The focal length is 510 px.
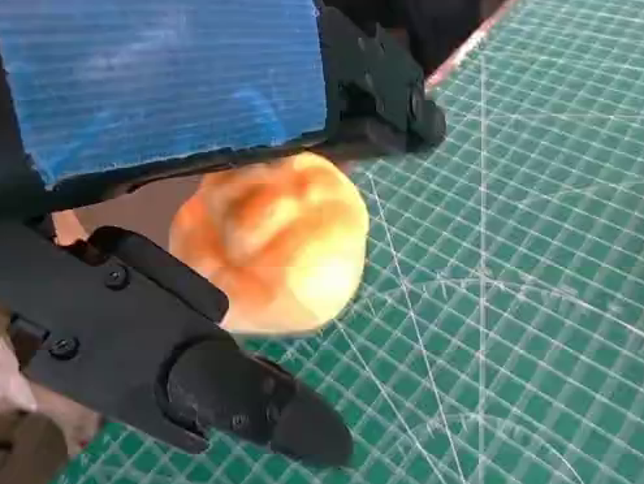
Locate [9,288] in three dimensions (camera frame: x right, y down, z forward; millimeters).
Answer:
(-46, 7, 75)

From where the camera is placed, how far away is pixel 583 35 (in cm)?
27.2

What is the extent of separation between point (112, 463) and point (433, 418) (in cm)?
11.7

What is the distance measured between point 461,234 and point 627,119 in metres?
0.101

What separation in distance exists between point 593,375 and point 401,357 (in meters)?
0.064

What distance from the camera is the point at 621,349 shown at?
0.572 feet

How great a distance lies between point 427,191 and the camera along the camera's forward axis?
0.756 feet

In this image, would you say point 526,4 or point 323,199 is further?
point 526,4

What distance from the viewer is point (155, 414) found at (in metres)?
0.090

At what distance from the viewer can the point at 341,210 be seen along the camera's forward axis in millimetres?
183

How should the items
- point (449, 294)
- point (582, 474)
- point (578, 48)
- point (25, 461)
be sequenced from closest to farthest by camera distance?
point (582, 474), point (449, 294), point (578, 48), point (25, 461)

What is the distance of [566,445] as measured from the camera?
16.1 centimetres

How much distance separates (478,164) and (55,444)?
1.052 m

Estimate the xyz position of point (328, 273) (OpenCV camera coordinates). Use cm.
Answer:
(0.2, 1.1, 18.0)

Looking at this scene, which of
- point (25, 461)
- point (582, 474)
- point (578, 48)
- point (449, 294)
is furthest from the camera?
point (25, 461)

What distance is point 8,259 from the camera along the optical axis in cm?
7.4

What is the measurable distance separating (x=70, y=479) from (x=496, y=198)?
20.0cm

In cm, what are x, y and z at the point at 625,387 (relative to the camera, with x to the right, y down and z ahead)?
(9.9, 4.8, 16.7)

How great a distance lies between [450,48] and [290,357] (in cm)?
90.6

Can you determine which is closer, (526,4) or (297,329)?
(297,329)

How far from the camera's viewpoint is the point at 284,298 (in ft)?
0.571

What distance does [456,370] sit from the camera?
0.182 meters

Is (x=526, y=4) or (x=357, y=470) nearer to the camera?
(x=357, y=470)
